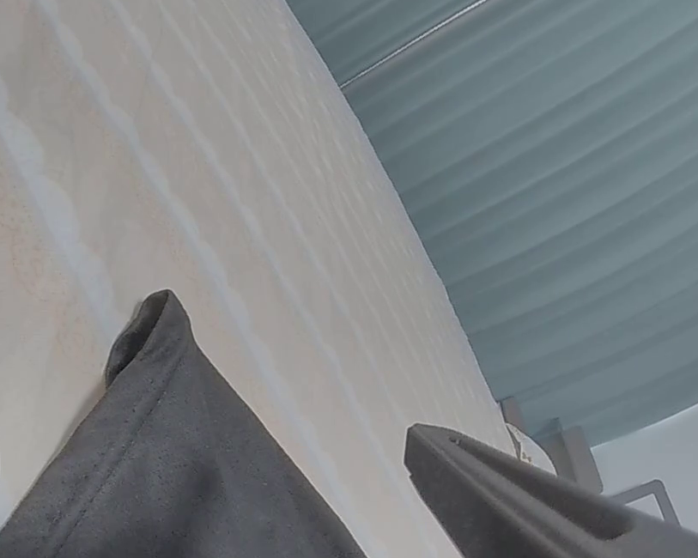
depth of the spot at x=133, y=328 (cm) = 15.6
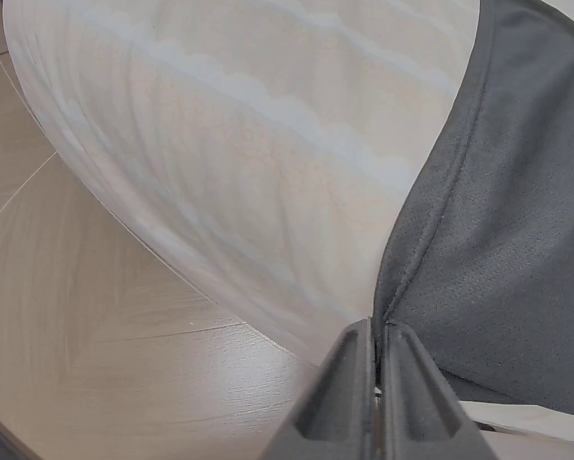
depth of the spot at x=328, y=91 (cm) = 13.1
